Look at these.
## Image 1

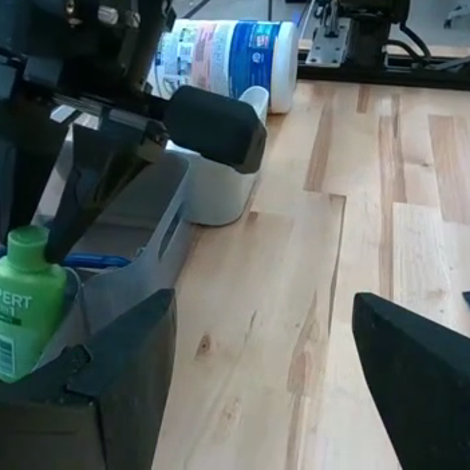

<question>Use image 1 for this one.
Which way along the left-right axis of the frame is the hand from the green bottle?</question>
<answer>right</answer>
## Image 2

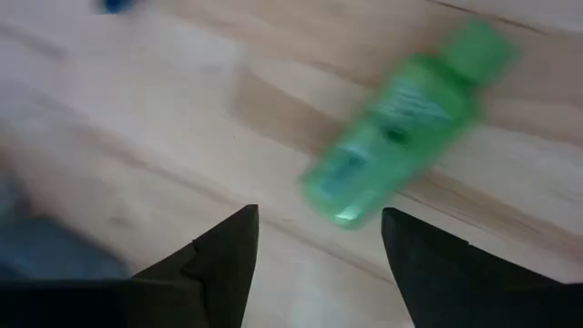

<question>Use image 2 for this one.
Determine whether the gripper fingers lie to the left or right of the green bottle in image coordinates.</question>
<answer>left</answer>
